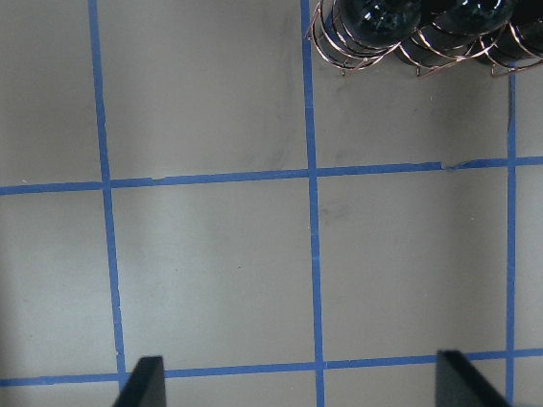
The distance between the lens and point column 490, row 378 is 57.0cm.
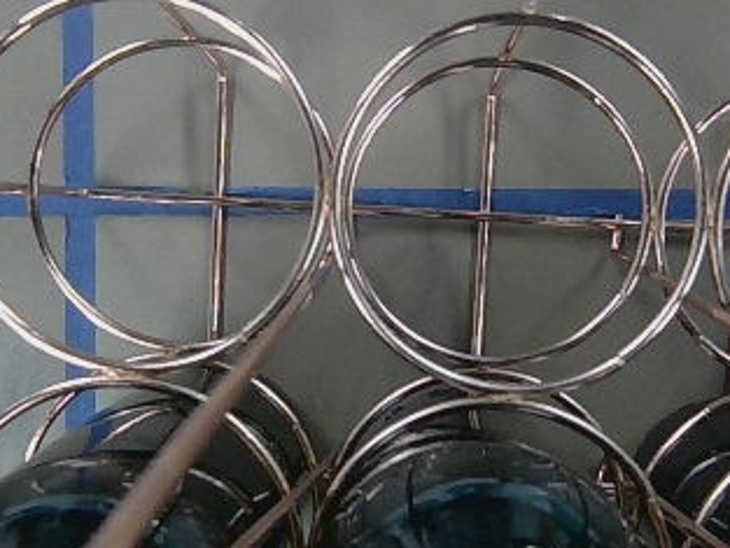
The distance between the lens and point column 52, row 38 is 37.1cm.
